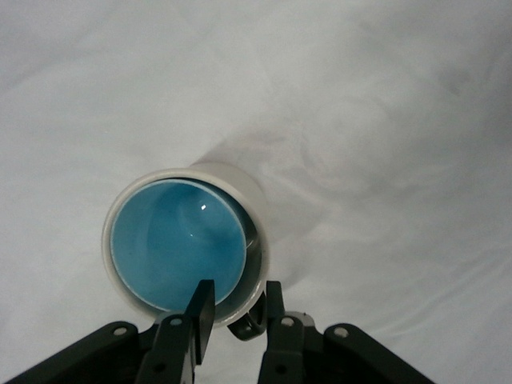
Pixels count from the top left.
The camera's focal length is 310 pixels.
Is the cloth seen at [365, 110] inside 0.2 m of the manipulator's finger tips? Yes.
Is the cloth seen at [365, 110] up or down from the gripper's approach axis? Up.
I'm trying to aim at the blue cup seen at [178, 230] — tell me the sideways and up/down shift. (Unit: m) 0.047 m left and 0.032 m up.
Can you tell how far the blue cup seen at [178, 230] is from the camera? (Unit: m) Approx. 0.221 m.
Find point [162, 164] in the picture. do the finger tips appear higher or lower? Lower.
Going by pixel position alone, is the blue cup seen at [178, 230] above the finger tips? Yes.
